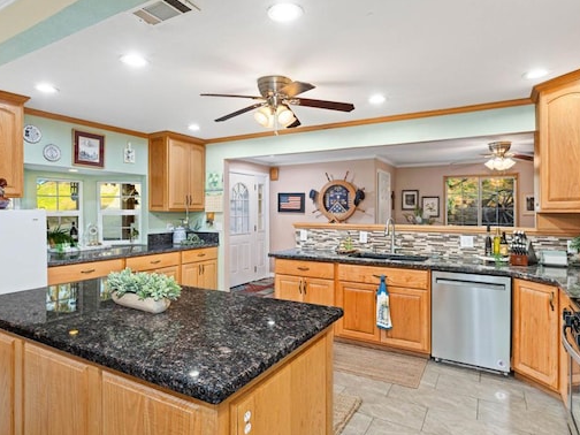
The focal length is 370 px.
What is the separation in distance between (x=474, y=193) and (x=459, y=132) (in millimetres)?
4217

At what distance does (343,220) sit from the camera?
6595mm

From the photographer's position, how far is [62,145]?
396cm

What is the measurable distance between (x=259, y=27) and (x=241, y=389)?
6.00ft

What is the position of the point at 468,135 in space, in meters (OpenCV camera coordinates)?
(1.71, -0.79, 3.56)

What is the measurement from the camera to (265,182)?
7330 mm

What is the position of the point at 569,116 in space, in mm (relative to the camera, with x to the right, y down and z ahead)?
(2067, -745, 2756)

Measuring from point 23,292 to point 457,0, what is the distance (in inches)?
109

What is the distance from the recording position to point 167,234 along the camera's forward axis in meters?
5.18

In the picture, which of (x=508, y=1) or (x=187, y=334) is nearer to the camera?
(x=187, y=334)

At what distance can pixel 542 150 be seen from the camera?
2908 mm

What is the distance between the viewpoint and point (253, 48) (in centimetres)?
232

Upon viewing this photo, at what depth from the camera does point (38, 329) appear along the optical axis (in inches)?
58.4

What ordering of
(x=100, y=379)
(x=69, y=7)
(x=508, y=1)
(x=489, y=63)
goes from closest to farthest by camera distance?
(x=100, y=379) < (x=69, y=7) < (x=508, y=1) < (x=489, y=63)

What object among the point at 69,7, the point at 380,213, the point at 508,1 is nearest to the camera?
the point at 69,7

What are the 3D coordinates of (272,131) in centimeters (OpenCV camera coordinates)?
(-22, -105, 459)

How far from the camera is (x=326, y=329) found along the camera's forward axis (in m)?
1.66

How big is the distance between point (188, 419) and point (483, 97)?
3.36 meters

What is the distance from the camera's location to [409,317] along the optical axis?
131 inches

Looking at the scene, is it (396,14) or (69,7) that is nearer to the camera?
(69,7)

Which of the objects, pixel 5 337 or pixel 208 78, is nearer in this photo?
pixel 5 337

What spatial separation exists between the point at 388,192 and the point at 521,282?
459cm

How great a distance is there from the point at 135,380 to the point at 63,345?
359mm
